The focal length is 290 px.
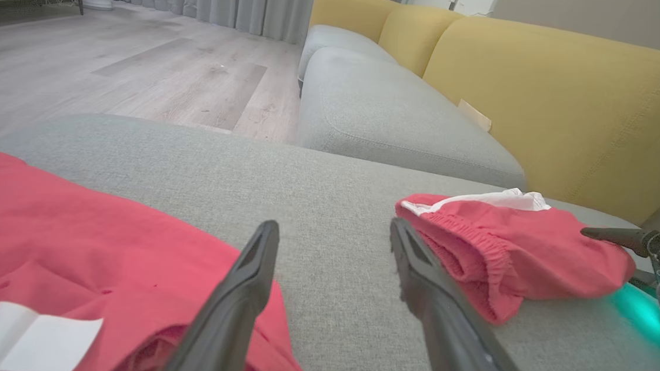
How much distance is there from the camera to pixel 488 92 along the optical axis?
1.002m

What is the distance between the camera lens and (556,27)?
115.3cm

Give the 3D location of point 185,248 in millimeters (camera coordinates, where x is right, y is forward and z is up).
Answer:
(-98, 192, -43)

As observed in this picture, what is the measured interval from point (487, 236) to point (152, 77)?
1.729 metres

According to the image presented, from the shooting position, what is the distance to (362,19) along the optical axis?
2560mm

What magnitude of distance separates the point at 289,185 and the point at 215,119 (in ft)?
3.603

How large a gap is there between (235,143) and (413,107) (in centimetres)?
54.9

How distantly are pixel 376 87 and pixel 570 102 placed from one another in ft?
1.619

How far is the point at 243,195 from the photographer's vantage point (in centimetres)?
27.4

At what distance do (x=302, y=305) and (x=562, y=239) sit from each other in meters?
0.245

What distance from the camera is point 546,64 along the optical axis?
792 mm

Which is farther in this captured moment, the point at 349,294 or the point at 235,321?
the point at 349,294

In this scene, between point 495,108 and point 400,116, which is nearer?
point 400,116

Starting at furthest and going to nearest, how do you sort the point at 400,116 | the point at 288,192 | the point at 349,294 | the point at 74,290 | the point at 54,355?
1. the point at 400,116
2. the point at 288,192
3. the point at 349,294
4. the point at 74,290
5. the point at 54,355

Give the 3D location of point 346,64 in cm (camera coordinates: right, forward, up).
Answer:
(6.3, 110.0, 45.4)

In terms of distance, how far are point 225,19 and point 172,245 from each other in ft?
12.324

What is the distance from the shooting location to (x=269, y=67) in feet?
7.332

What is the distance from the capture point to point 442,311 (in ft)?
0.215

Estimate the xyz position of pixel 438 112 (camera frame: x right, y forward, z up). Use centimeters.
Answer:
(30.4, 81.4, 20.6)

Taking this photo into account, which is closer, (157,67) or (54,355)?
(54,355)

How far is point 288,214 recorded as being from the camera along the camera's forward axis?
26.3 centimetres

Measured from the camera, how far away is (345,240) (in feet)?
0.826

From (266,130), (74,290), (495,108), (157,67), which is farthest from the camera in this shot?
(157,67)
